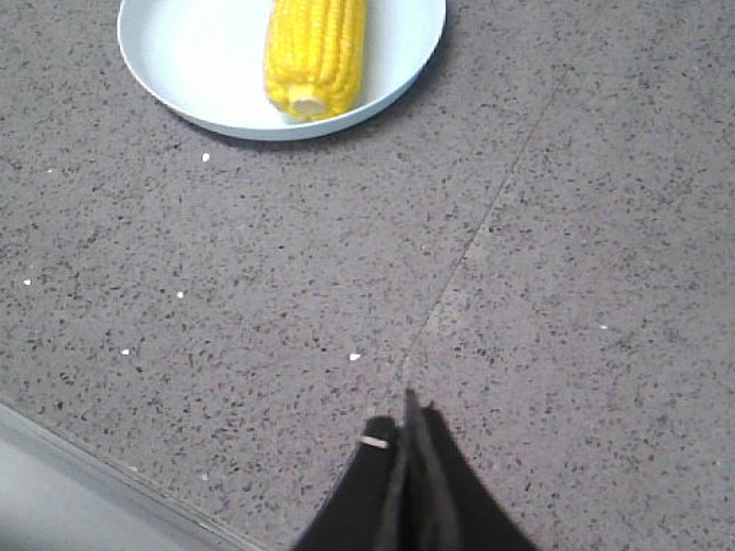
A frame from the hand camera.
What is the distance between pixel (476, 175) and pixel (96, 417), measured point to point?
Options: 313 millimeters | 213 millimeters
=> 213 millimeters
What distance is there between pixel (504, 395) and pixel (252, 73)?
Options: 397 millimeters | 1173 millimeters | 231 millimeters | 683 millimeters
=> 231 millimeters
Find the depth of pixel (476, 175).
Options: 231 millimeters | 367 millimeters
=> 367 millimeters
What's the distance to pixel (504, 395) from the camera position?
Options: 454 millimeters | 306 millimeters
=> 306 millimeters
Does pixel (248, 62) fall at a range of less than 200 millimeters from the camera?
Options: Yes | No
=> No
Give the depth of pixel (39, 233) relative to the camera.
Options: 1229 millimeters | 195 millimeters | 360 millimeters | 666 millimeters
=> 360 millimeters
